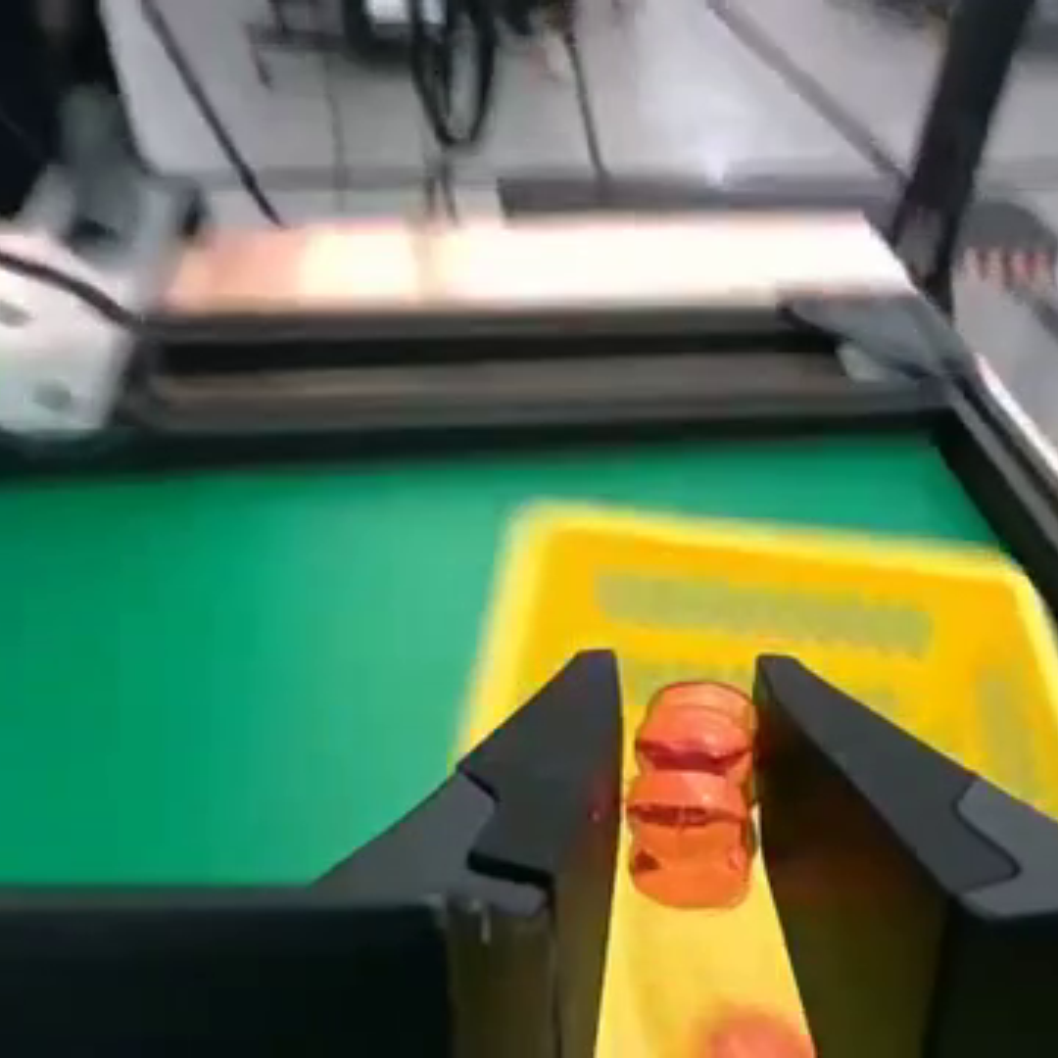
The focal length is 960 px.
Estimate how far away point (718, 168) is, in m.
2.125
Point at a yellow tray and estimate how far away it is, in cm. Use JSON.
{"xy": [938, 662], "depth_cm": 22.5}
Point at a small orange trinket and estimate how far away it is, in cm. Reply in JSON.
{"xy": [683, 792], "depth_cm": 9.2}
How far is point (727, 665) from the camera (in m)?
0.231
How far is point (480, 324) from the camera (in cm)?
35.0
